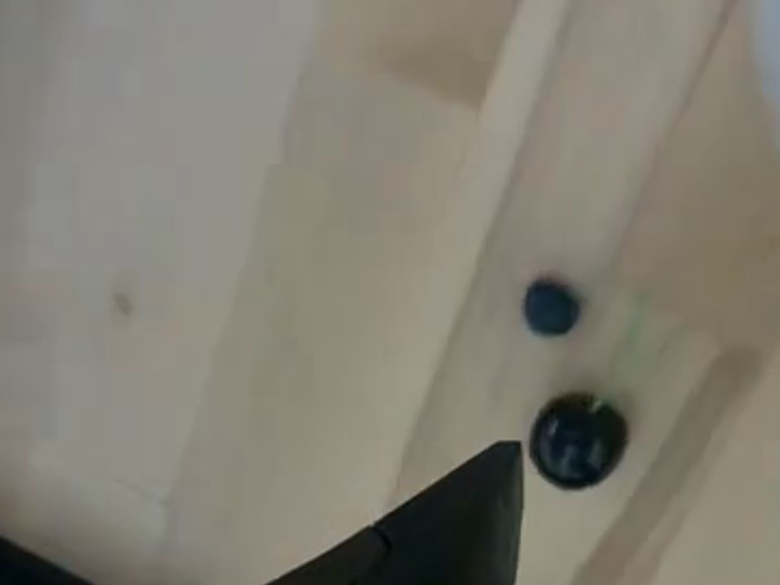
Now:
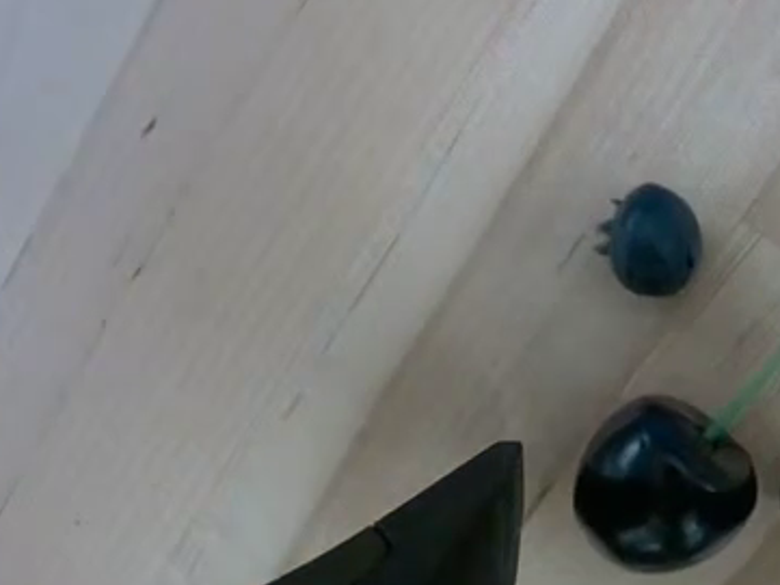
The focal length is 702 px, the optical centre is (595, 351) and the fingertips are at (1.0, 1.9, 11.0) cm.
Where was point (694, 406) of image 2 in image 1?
[588, 393]
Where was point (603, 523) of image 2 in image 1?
[546, 460]
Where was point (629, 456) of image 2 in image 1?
[554, 427]
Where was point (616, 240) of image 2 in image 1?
[529, 312]
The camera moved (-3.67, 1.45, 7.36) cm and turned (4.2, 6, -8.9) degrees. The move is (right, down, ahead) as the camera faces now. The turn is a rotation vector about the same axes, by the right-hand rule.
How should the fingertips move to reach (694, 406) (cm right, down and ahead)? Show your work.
In image 1: (588, 393)
Lens distortion: small
Corrected for the turn = (588, 393) rotated by (-4.2, -6, 8.9) degrees = (504, 438)
Disparity in x = 504 − 694 = -190 px
Pixels from centre = 504 − 595 = -91 px
Depth = (focal length × move right − pixels from centre × move ahead) / disparity = (702 × (-3.67) − (-91) × 7.36) / (-190) = (-2576.34 − (-669.76)) / (-190) = -1906.58 / (-190) = 10.0 cm
Right of the camera = (x − centre x) × depth / focal length = (694 − 595) × 10.0 / 702 = 1.4 cm
Down from the camera = (y − centre y) × depth / focal length = (406 − 351) × 10.0 / 702 = 0.8 cm
Offset = (right, down, depth) − fingertips = (1.4, 0.8, 10.0) − (1.0, 1.9, 11.0) = (0.4, -1.1, -1.0) cm
Between the fingers? maybe
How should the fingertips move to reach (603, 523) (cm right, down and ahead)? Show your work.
In image 1: (546, 460)
Lens distortion: small
Corrected for the turn = (546, 460) rotated by (-4.2, -6, 8.9) degrees = (449, 500)
Disparity in x = 449 − 603 = -154 px
Pixels from centre = 449 − 595 = -146 px
Depth = (focal length × move right − pixels from centre × move ahead) / disparity = (702 × (-3.67) − (-146) × 7.36) / (-154) = (-2576.34 − (-1074.56)) / (-154) = -1501.78 / (-154) = 9.8 cm
Right of the camera = (x − centre x) × depth / focal length = (603 − 595) × 9.8 / 702 = 0.1 cm
Down from the camera = (y − centre y) × depth / focal length = (523 − 351) × 9.8 / 702 = 2.4 cm
Offset = (right, down, depth) − fingertips = (0.1, 2.4, 9.8) − (1.0, 1.9, 11.0) = (-0.9, 0.5, -1.2) cm
Between the fingers? yes
